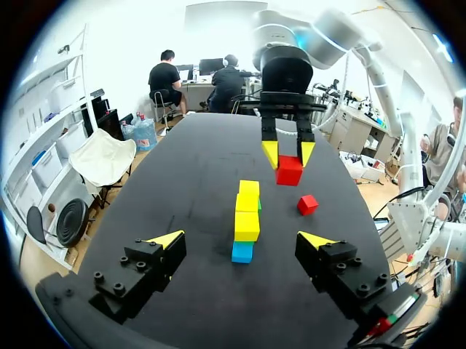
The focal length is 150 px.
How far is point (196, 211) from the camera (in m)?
0.298
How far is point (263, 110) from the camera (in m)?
0.204
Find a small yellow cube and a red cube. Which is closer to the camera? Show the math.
Small yellow cube: pixel (246, 201), depth ~ 21.4 cm
Red cube: pixel (308, 203), depth ~ 29.0 cm
Compare the depths: 21.4 < 29.0
Closer to the camera: small yellow cube
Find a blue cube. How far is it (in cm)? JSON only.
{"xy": [242, 254], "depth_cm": 21.0}
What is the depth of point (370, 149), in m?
1.643
